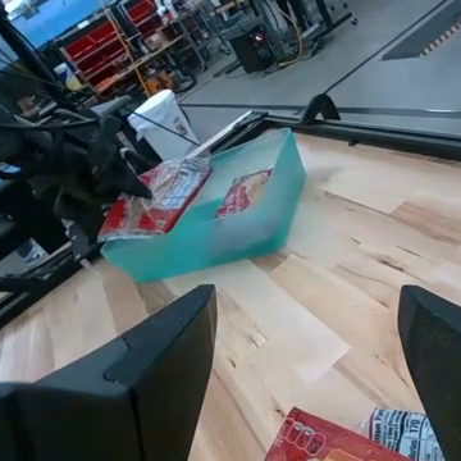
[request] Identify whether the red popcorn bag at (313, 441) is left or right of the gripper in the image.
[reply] right
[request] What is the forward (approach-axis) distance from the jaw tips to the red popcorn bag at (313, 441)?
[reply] 9.3 cm
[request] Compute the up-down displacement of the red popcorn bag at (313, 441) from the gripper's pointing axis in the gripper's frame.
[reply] down: 14.7 cm
